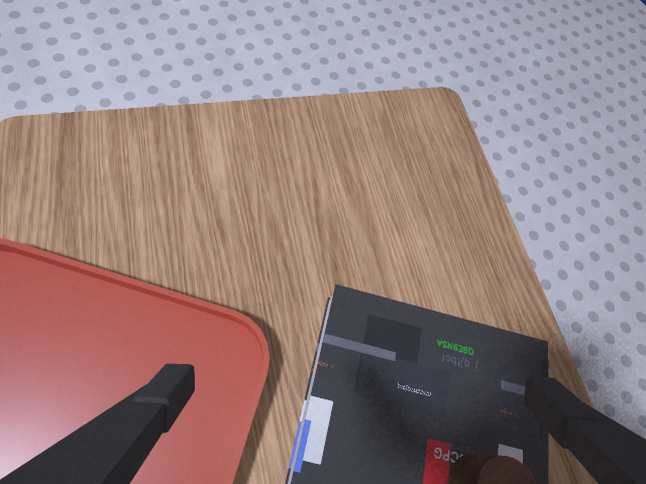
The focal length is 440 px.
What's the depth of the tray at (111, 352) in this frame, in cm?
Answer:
28.1
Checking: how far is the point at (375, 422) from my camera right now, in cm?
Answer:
26.2
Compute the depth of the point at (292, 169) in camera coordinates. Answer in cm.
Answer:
36.1
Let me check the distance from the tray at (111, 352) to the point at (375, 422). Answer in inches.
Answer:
6.7
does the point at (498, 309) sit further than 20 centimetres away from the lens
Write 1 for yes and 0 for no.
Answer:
1
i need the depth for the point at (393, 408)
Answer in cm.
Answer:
26.7
